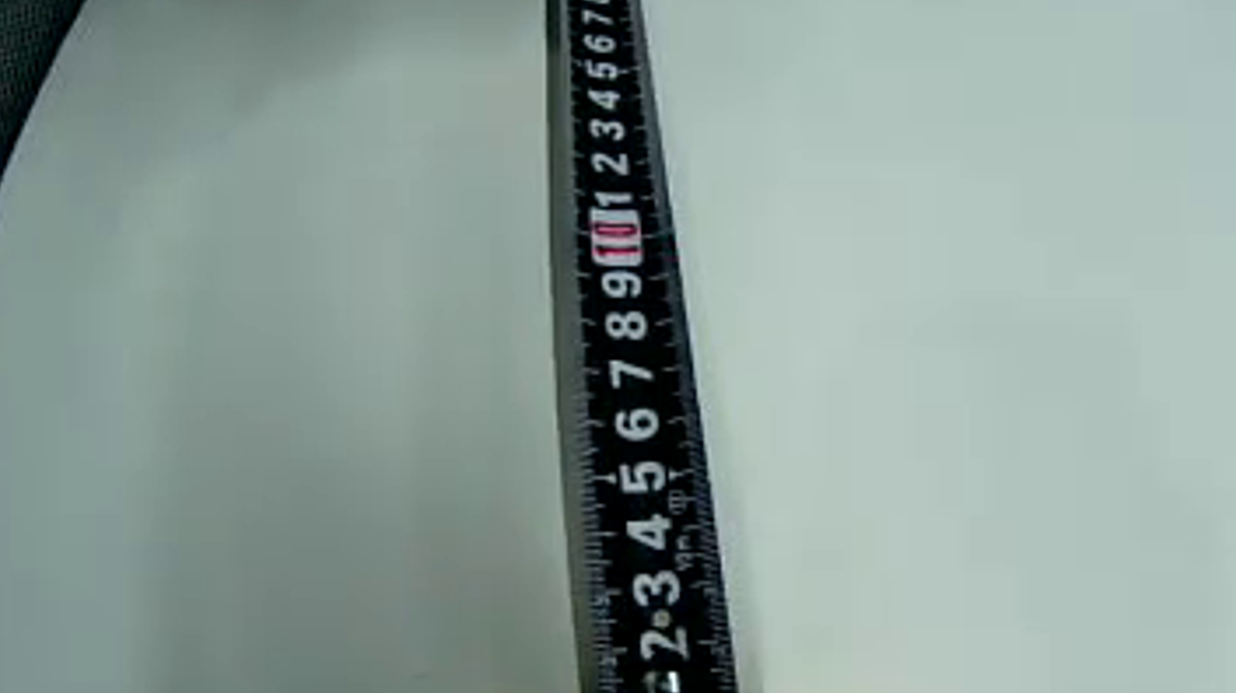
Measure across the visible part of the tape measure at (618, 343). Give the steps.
Physical span ≈ 2.3 cm
Endpoints: (568, 350), (686, 334)
Apparent span = sqrt((686 - 568)^2 + (350 - 334)^2) = 119 px
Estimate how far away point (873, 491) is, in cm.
14.2
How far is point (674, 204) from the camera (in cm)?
16.6
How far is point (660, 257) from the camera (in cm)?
15.2
